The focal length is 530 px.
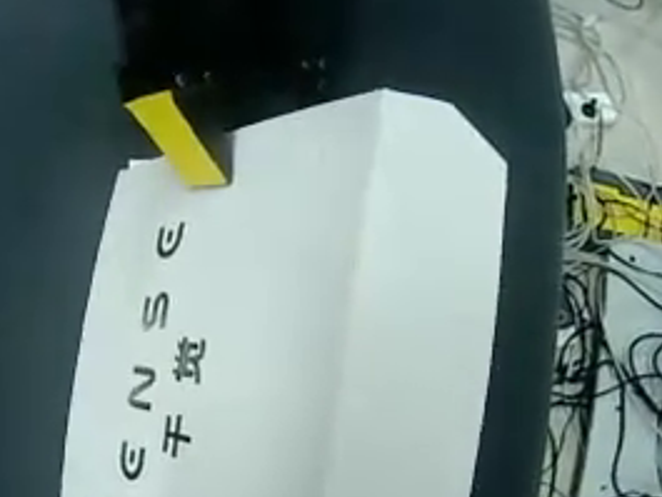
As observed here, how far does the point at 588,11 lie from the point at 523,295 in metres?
1.29

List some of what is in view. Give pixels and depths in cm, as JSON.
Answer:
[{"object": "printed box", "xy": [296, 405], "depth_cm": 13.3}]

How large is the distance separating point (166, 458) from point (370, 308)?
8.5cm

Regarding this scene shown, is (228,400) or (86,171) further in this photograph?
(86,171)

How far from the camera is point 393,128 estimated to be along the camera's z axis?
150 mm

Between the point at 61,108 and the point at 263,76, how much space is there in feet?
0.65

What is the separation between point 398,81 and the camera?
27.6cm

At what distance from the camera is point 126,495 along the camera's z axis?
16.2 centimetres

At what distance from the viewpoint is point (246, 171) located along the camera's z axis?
17.7 cm

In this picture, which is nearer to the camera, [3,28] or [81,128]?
[81,128]

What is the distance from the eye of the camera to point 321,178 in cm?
15.6

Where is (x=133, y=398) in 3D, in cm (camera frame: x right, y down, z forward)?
(-7.1, 5.2, 17.4)

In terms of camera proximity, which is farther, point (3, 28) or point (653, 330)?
point (653, 330)

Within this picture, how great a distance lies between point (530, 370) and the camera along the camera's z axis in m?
0.22

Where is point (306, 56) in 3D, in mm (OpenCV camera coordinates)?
(-9, -76, 196)

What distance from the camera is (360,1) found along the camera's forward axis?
29.7cm

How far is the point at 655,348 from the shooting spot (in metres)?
0.82

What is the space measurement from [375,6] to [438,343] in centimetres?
23.5
